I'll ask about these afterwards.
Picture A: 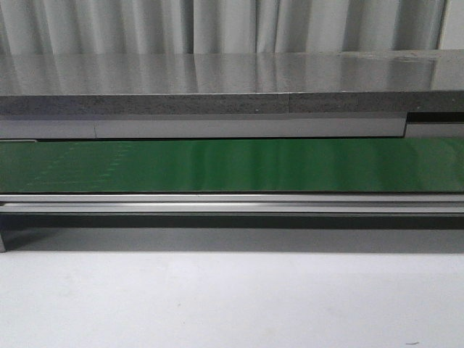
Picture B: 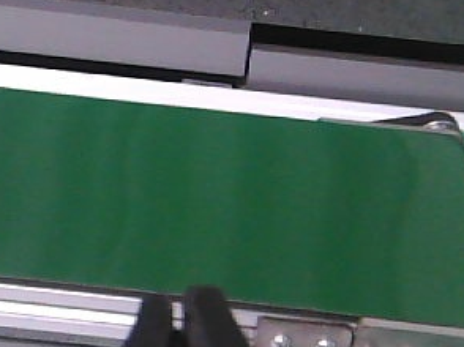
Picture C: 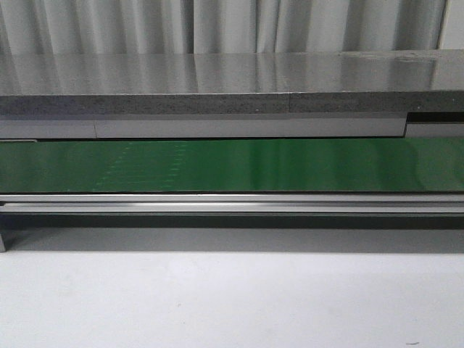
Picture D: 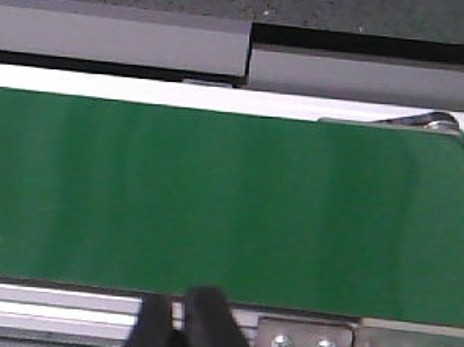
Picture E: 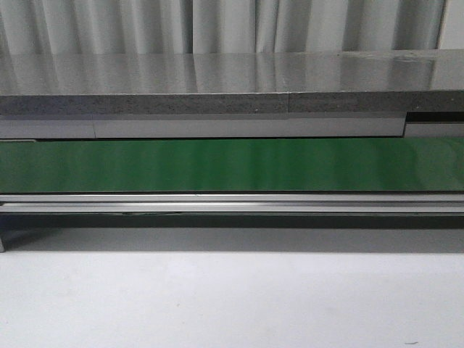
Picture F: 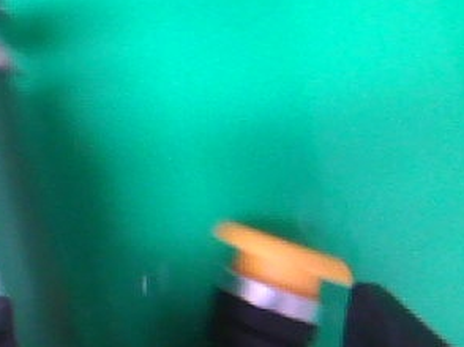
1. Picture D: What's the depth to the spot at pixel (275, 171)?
Around 361mm
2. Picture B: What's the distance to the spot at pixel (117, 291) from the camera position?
Around 278mm
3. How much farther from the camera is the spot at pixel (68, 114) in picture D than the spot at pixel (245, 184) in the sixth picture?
144mm
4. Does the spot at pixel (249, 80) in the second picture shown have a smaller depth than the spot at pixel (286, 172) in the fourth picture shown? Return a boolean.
False
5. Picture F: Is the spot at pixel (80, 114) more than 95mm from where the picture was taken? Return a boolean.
True
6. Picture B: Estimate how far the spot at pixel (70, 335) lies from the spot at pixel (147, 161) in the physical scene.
Around 97mm
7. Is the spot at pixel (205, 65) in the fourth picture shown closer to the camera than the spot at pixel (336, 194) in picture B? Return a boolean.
False
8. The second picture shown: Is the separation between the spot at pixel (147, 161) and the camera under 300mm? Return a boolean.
False
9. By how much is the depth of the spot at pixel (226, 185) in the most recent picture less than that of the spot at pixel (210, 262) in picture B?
59mm
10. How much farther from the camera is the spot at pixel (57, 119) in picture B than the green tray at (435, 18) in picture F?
122mm
